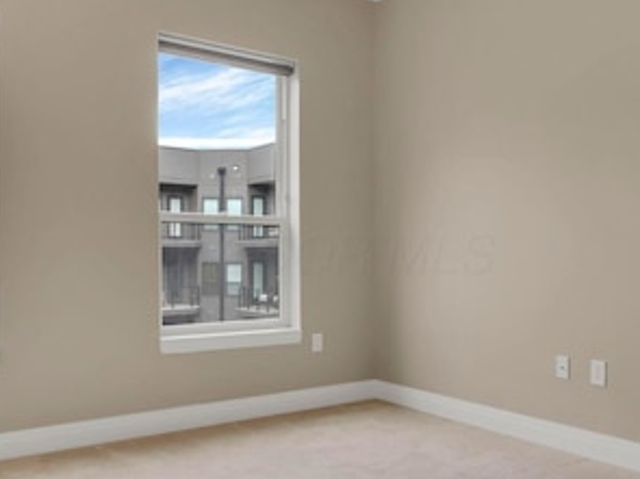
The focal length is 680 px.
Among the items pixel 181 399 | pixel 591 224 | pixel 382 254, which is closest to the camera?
pixel 591 224

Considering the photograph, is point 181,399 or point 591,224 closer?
point 591,224

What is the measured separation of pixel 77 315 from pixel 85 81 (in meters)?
1.26

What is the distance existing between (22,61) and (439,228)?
2559 millimetres

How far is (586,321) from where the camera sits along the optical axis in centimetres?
342

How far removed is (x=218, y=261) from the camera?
4.39 meters

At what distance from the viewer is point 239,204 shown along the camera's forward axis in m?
4.51

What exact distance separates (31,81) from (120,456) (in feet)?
6.48

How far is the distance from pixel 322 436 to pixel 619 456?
5.17ft

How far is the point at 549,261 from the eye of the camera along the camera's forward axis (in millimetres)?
3630

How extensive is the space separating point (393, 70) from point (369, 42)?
33cm

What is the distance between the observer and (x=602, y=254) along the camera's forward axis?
11.0 feet

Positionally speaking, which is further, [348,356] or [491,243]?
[348,356]

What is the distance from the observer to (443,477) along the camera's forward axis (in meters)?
3.10

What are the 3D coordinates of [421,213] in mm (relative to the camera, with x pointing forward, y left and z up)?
(4489, -689, 171)

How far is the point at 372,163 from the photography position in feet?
16.0

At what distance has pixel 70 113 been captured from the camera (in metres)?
3.69

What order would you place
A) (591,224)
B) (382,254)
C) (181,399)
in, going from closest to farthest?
1. (591,224)
2. (181,399)
3. (382,254)

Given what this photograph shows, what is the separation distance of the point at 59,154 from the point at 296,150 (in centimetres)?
152

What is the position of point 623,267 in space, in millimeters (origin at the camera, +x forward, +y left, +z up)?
(3260, -1502, -140)

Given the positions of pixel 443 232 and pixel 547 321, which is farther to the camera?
pixel 443 232

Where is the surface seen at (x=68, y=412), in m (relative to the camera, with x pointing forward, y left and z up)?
(3.65, 1.32, -0.92)

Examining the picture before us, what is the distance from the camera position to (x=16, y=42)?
354 centimetres
